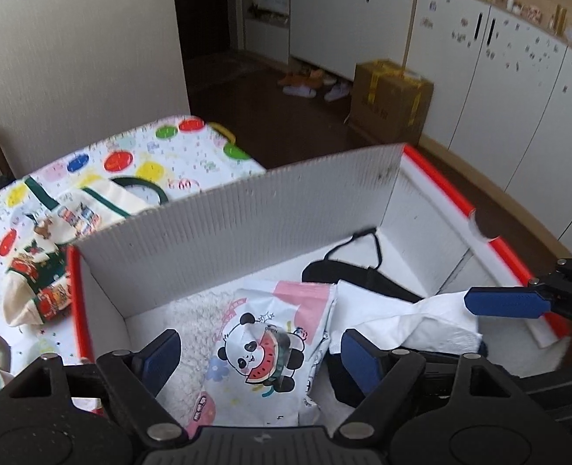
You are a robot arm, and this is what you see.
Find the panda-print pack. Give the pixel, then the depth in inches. column 264, row 354, 7.9 inches
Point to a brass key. The camera can't see the brass key from here.
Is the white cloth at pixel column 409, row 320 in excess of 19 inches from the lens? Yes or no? no
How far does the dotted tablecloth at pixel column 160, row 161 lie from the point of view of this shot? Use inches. roughly 15.6 inches
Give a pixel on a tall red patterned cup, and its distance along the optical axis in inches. I'd need a view that shows the tall red patterned cup, and this one doesn't.
